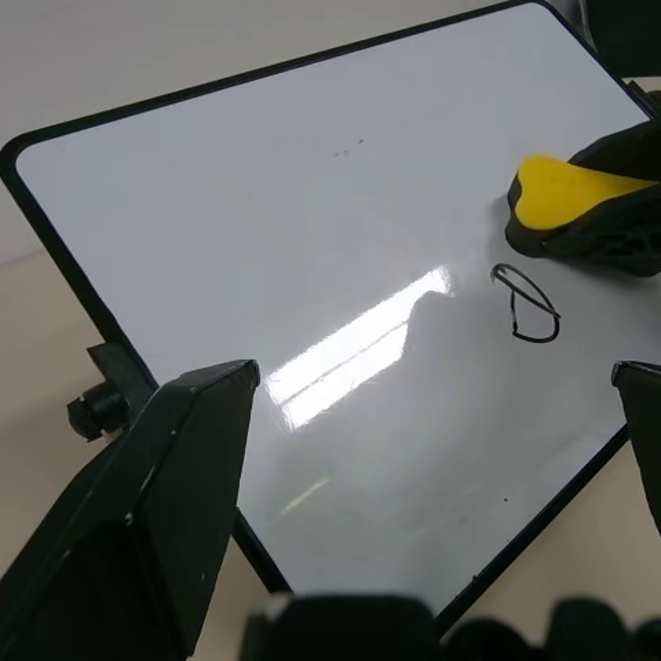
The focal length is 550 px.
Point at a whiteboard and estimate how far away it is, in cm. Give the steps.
Position in the image: (303, 219)
Edges: (229, 84), (577, 470)
Span in pixels = √((577 - 229)² + (470 - 84)²) = 520 px
True span ≈ 19.5 cm
Distance = focal length · true span / span in pixels = 550 · 19.5 / 520 = 20.6 cm
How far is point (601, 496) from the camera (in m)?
0.187
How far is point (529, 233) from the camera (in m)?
0.208
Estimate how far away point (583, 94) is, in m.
0.281
